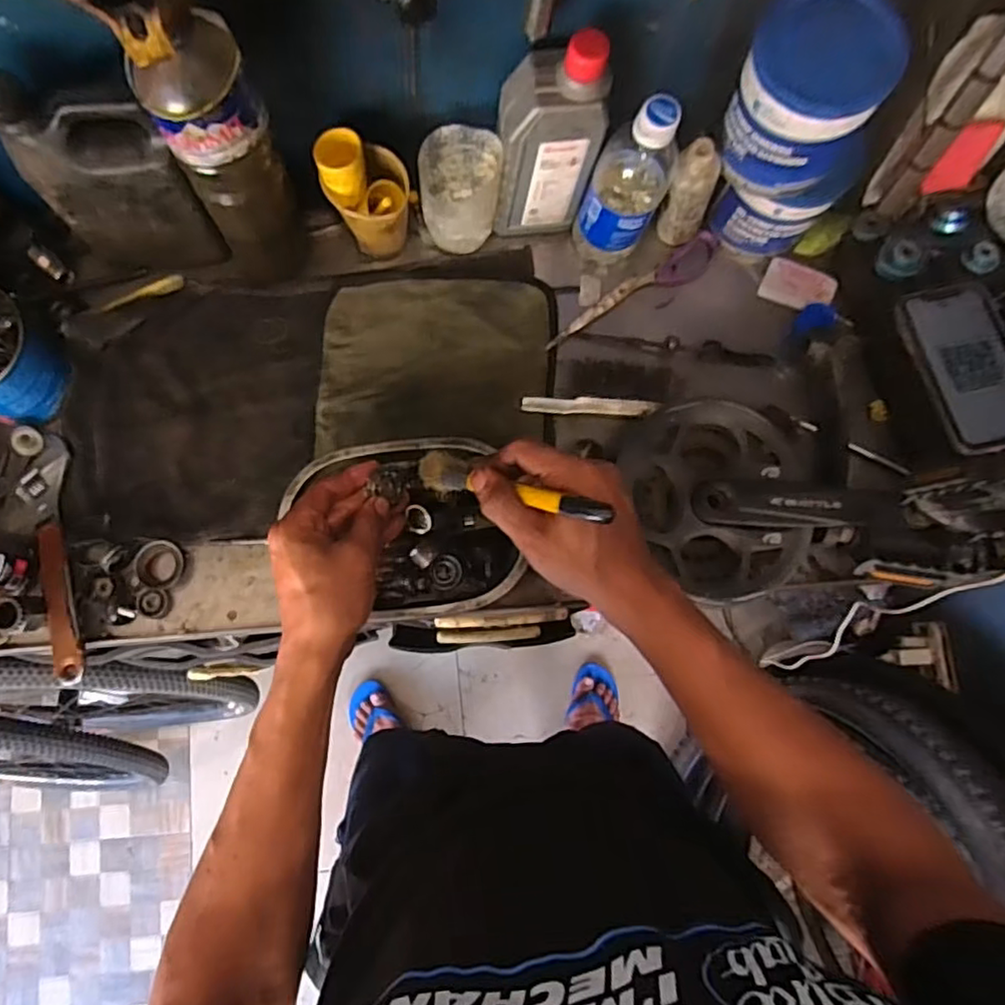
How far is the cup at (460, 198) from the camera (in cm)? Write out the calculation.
Edge pixels: (460, 124), (460, 256)
True size ≈ 12.1 cm
Size in the image = 256 - 124 = 132 px
Focal length ≈ 640 px
Depth = focal length * true size / size in the image = 640 * 12.1 / 132 = 58.7 cm
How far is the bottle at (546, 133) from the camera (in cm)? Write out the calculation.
Edge pixels: (555, 47), (551, 233)
True size ≈ 15.9 cm
Size in the image = sqrt((555 - 551)^2 + (233 - 47)^2) = 186 px
Depth = focal length * true size / size in the image = 640 * 15.9 / 186 = 54.7 cm
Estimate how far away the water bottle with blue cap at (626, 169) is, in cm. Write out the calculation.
Edge pixels: (671, 94), (586, 263)
True size ≈ 16.3 cm
Size in the image = sqrt((671 - 586)^2 + (263 - 94)^2) = 189 px
Depth = focal length * true size / size in the image = 640 * 16.3 / 189 = 55.2 cm
